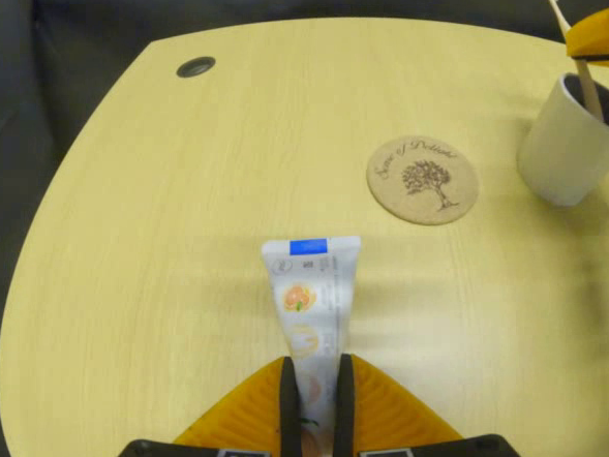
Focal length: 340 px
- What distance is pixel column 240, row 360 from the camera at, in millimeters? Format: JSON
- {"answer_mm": 208}
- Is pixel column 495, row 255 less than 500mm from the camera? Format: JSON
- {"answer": true}
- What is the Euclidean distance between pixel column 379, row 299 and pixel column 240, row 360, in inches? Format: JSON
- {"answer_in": 4.3}
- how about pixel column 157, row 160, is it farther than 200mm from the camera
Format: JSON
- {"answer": true}
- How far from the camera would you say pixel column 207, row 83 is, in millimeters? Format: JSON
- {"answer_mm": 383}
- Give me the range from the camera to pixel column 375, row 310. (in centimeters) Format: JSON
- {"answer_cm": 21.7}
